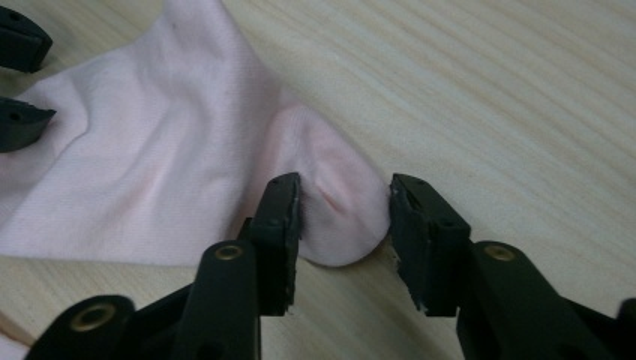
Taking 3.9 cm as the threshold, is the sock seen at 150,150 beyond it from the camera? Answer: yep
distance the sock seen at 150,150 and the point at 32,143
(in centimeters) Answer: 7 cm
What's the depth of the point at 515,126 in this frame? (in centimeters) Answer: 12 cm
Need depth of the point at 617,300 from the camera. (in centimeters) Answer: 11 cm
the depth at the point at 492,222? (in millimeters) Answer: 113 mm
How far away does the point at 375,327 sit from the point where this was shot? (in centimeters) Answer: 11 cm
